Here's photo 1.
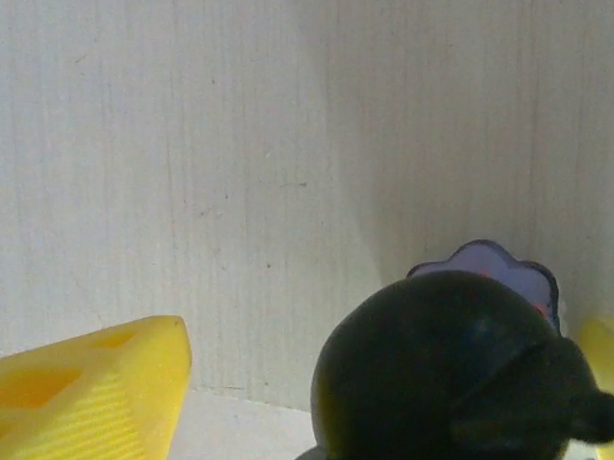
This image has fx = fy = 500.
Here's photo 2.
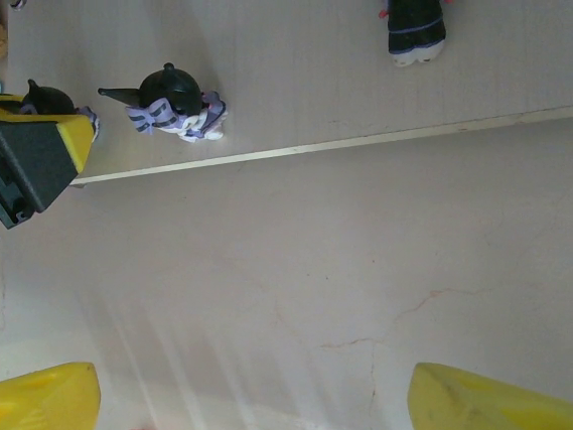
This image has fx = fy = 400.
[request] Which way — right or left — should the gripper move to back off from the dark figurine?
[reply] right
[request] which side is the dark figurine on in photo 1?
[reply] right
